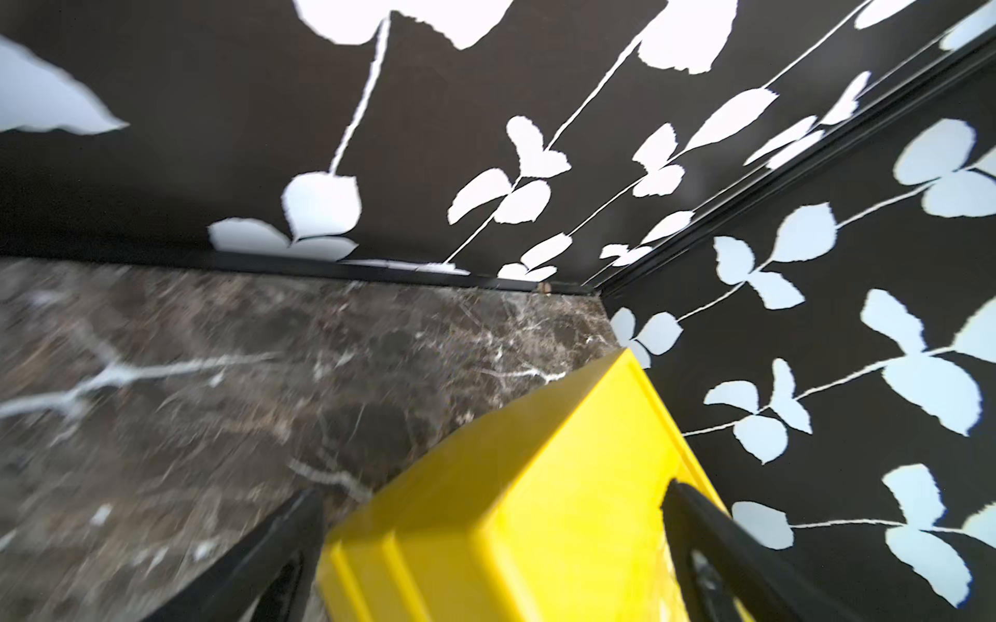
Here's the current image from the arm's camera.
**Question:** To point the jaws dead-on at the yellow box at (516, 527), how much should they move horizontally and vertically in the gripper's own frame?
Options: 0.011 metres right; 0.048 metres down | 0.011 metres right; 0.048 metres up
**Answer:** 0.011 metres right; 0.048 metres down

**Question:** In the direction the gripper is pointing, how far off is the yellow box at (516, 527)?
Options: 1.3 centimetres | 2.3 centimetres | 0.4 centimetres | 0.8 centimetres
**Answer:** 2.3 centimetres

